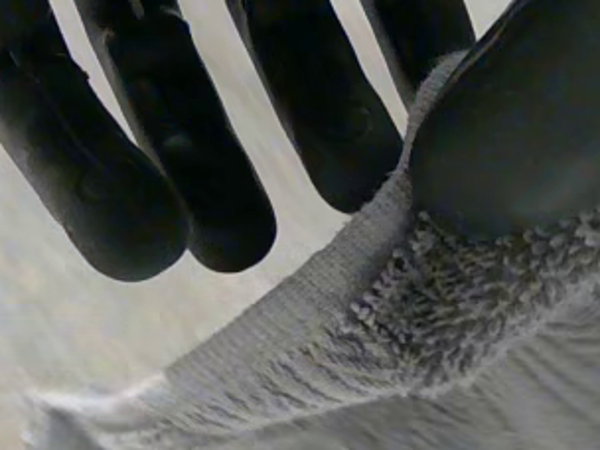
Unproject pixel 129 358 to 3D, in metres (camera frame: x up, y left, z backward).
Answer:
(-0.117, 0.148, -0.681)

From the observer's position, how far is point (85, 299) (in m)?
0.67

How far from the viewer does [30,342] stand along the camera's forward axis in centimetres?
66.0

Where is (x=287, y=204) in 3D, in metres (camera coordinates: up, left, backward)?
(0.019, 0.011, -0.730)

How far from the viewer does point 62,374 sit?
0.67 m

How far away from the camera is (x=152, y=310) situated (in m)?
0.69

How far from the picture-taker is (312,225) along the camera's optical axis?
0.74 metres

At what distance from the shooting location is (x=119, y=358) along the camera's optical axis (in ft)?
2.23

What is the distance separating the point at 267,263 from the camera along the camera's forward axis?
721mm

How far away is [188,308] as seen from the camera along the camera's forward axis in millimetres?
698

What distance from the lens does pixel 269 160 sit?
0.73 meters
